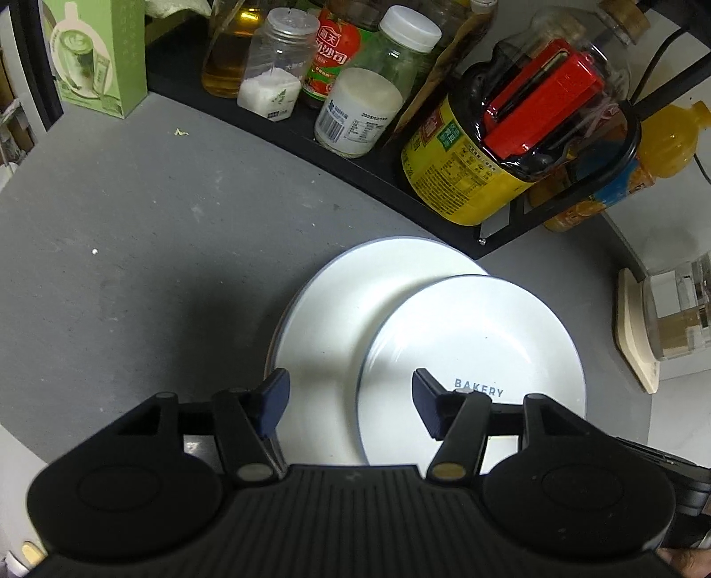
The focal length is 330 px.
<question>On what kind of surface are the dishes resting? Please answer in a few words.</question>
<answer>A grey countertop</answer>
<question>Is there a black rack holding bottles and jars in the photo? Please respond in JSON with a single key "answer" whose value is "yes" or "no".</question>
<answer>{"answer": "yes"}</answer>
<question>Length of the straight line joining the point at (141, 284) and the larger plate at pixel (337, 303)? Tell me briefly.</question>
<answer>roughly 133 mm</answer>
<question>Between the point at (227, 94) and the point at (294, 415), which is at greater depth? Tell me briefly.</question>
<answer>The point at (227, 94) is deeper.</answer>
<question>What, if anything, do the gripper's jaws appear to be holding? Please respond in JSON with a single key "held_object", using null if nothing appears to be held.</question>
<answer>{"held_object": null}</answer>
